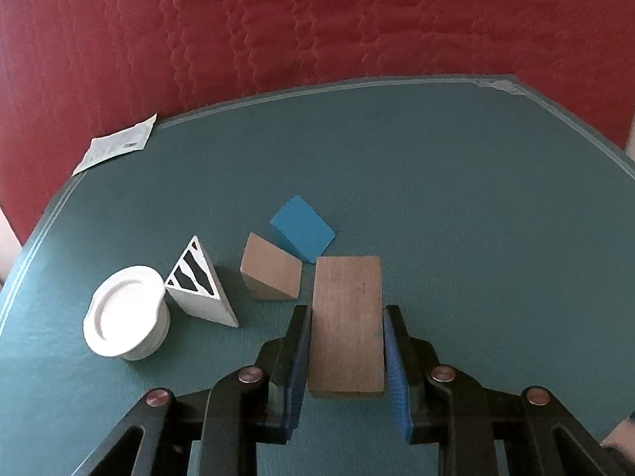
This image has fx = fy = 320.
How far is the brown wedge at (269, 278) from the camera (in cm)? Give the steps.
True size ≈ 3.2 cm
Edges: (264, 300), (277, 246)
Apparent size = sqrt((277 - 264)^2 + (300 - 246)^2) = 56 px
Depth = focal length * true size / apparent size = 320 * 3.2 / 56 = 18.3 cm
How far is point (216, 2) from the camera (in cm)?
34.3
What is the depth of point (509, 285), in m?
0.173
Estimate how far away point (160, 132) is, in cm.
38.6
